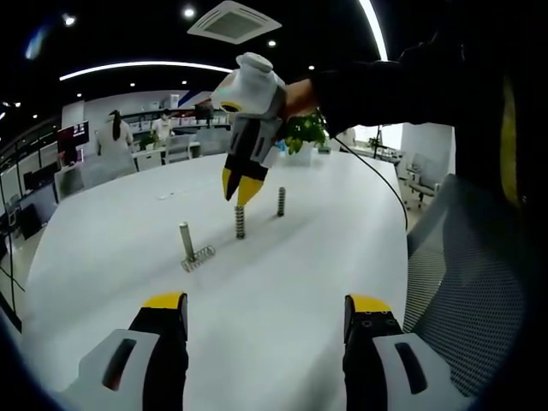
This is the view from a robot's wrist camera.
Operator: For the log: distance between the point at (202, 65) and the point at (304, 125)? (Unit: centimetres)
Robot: 402.8 centimetres
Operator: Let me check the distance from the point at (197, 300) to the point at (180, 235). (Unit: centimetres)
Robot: 15.4 centimetres
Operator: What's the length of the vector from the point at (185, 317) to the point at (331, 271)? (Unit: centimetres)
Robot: 19.2 centimetres
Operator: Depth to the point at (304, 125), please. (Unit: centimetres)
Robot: 79.1 centimetres
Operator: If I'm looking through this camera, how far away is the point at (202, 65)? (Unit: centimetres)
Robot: 293.2 centimetres
